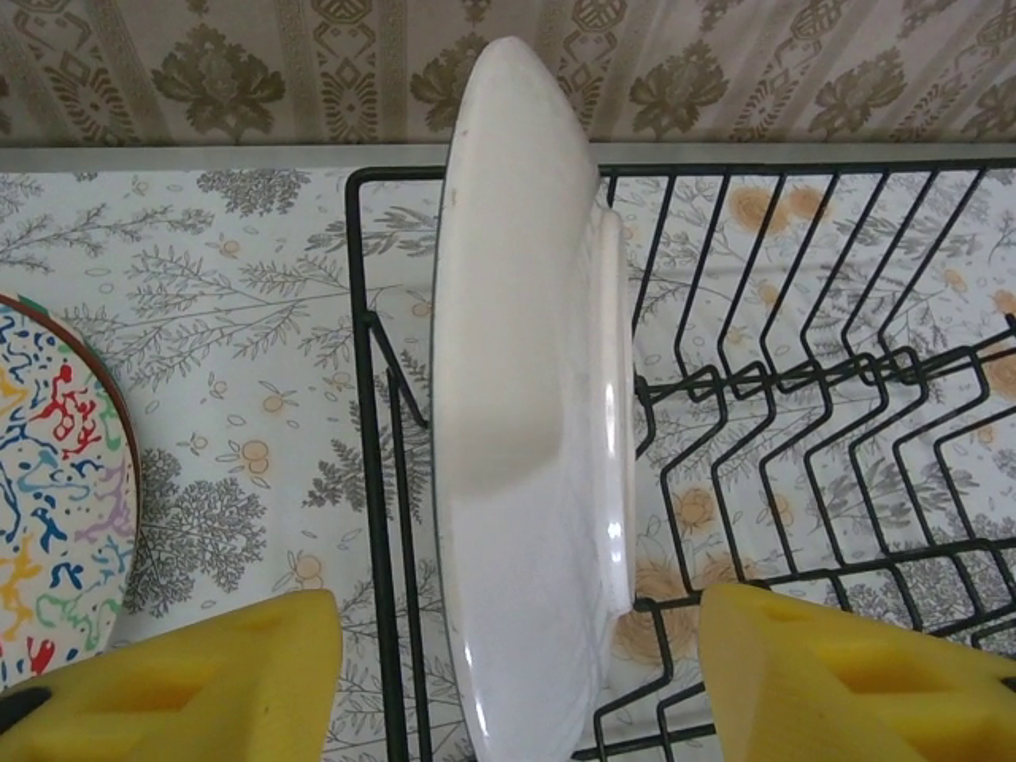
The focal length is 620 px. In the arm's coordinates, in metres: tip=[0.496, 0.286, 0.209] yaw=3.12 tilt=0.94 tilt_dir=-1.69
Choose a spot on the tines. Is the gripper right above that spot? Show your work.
Tines: at (826, 399)
Where the gripper would land: (514, 622)
Offset right in the image ~ 0.193 m
Offset up in the image ~ 0.132 m
Image right, in the arm's axes = (cos(yaw), sin(yaw)) = (cos(3.12), sin(3.12)) = (-1.000, 0.022)
Image up, in the arm's axes = (-sin(yaw), cos(yaw)) = (-0.022, -1.000)
Move = offset right * image right + offset up * image up = 0.193 * (-1.000, 0.022) + 0.132 * (-0.022, -1.000) = (-0.196, -0.128) m
Target = tip + move = (0.496, 0.286) + (-0.196, -0.128) = (0.300, 0.158) m
Length of the move = sqrt((-0.196)**2 + (-0.128)**2) = 0.234 m
Lined up (within 0.02 m)? 0.234 >= 0.02, so no
